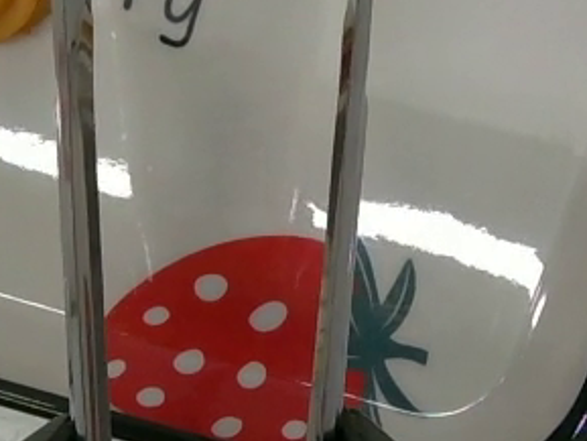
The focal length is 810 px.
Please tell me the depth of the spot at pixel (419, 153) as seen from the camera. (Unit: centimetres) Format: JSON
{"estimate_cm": 20.4}
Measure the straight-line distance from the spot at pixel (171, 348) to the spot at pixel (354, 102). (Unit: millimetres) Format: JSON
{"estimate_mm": 76}
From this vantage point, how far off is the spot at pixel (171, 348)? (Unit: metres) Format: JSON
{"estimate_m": 0.201}
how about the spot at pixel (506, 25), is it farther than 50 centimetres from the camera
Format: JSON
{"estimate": false}
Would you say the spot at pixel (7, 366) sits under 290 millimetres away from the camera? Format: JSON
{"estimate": true}
